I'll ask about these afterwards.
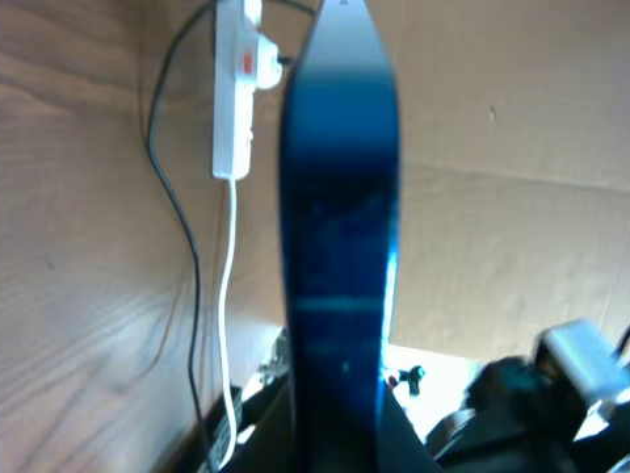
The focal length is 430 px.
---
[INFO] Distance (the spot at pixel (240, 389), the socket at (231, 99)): 42.7 centimeters.
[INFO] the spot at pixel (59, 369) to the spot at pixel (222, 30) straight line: 33.6 centimeters.
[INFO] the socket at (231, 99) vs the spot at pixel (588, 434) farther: The socket at (231, 99).
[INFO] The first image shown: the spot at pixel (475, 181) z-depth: 83.8 centimeters.
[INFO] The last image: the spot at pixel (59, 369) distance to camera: 29.2 centimeters.
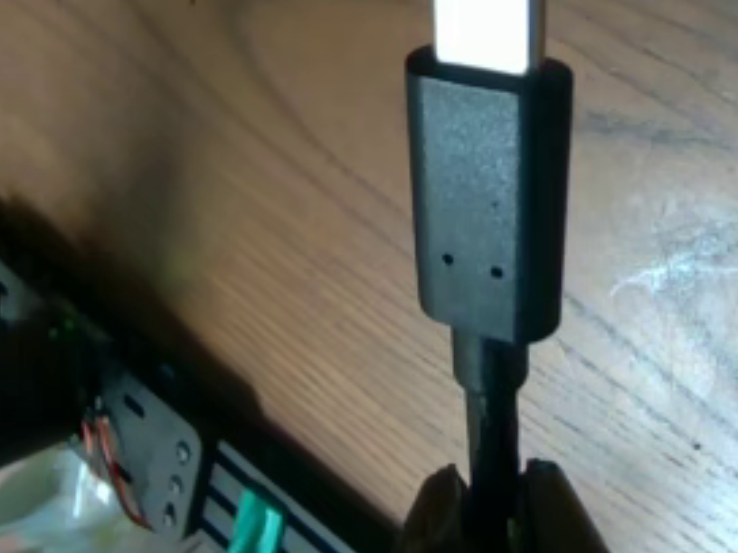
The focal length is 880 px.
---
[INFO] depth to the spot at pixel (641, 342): 27.4 centimeters.
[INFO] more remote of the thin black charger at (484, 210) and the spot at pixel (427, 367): The spot at pixel (427, 367).
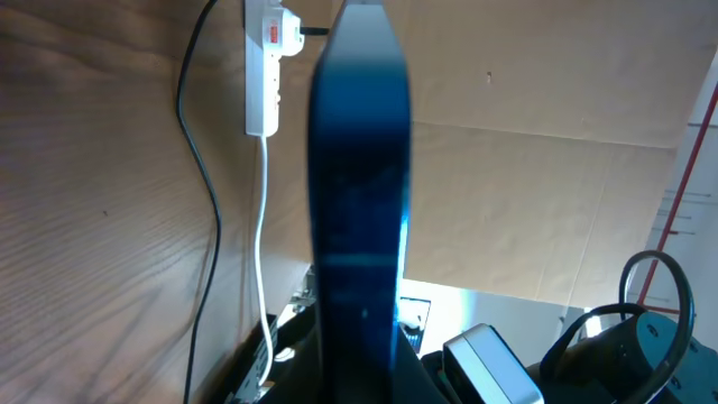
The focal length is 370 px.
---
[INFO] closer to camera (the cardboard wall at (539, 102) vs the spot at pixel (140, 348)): The spot at pixel (140, 348).
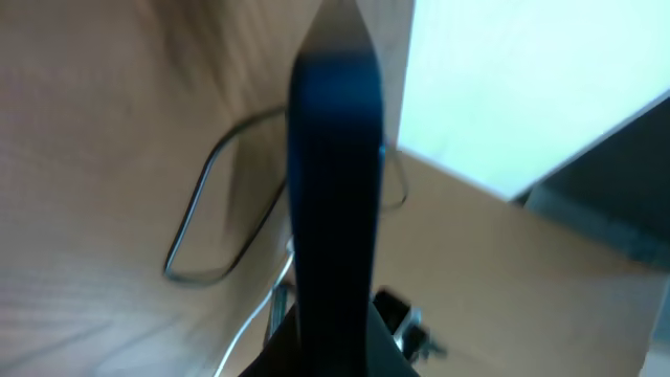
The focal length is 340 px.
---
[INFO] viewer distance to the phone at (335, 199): 4.8 centimeters.
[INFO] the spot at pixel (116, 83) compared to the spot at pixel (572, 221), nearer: The spot at pixel (116, 83).
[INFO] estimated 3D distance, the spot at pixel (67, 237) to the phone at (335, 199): 21.1 centimeters.
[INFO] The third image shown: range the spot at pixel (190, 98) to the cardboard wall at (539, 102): 72.3 centimeters.
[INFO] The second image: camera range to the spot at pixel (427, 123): 8.2 centimeters.
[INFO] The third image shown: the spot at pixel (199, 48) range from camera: 34.0 centimeters.
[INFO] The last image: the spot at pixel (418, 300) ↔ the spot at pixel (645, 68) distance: 68.9 centimeters.
